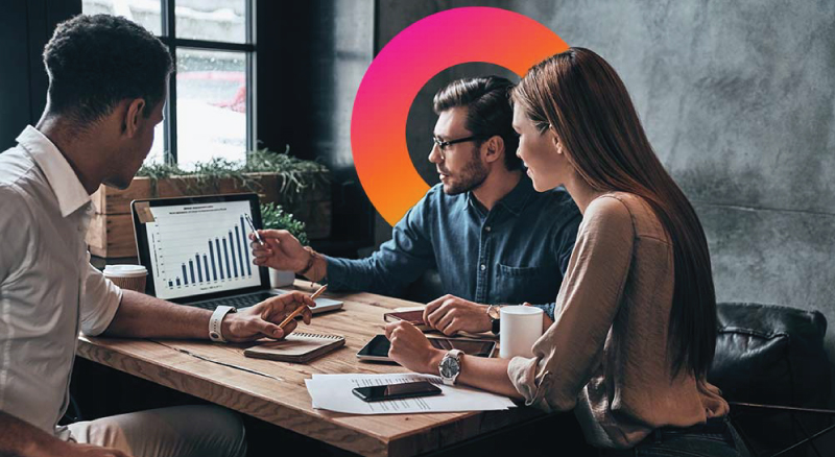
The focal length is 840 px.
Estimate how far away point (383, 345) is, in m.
2.062
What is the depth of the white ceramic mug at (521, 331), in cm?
192.6
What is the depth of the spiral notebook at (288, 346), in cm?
202.0
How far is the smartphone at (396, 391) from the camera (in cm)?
170.3
